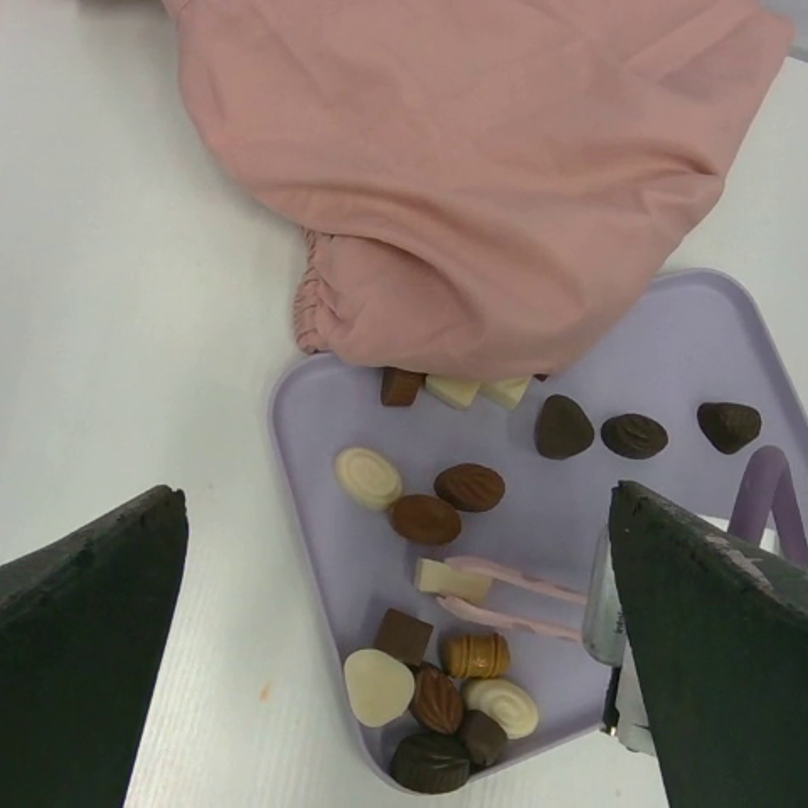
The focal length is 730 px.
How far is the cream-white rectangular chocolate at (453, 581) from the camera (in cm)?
38.5
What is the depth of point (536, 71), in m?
0.428
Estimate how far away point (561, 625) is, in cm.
37.3
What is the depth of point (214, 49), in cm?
36.3
